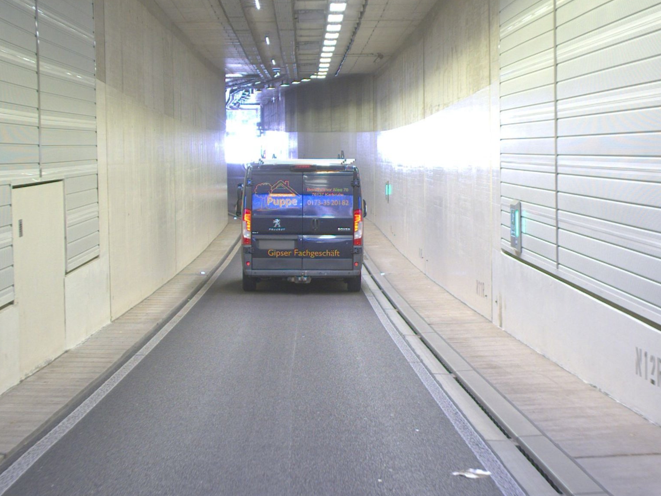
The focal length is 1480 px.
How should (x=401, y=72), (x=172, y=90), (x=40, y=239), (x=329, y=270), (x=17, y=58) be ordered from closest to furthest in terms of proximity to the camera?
1. (x=17, y=58)
2. (x=40, y=239)
3. (x=329, y=270)
4. (x=172, y=90)
5. (x=401, y=72)

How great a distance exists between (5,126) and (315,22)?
15447 mm

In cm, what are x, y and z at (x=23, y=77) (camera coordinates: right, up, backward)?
(-261, 144, -1257)

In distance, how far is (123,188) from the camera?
19036mm

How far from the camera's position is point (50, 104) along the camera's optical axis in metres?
13.8

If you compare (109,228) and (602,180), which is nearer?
(602,180)

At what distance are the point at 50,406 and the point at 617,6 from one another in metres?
5.40

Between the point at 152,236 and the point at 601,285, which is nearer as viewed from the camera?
the point at 601,285

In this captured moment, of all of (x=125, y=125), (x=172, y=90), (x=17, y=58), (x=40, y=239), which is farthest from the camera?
(x=172, y=90)

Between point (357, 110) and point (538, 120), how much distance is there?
42.1 meters

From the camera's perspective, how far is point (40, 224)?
43.5 feet

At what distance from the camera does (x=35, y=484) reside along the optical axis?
8.52 metres

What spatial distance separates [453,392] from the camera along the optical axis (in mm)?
12924

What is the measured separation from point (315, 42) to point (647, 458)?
82.0 ft

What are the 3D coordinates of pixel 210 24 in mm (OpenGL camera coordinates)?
(-2312, 4275, -28436)

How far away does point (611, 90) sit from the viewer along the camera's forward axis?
1180 centimetres

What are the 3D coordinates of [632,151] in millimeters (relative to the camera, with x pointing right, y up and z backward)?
(2256, 717, -11093)

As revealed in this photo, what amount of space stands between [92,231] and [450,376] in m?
4.53

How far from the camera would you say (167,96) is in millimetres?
24994

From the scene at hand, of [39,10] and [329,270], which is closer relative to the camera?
[39,10]

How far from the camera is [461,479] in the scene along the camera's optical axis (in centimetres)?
870

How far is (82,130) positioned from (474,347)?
4934 mm

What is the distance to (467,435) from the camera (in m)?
10.5
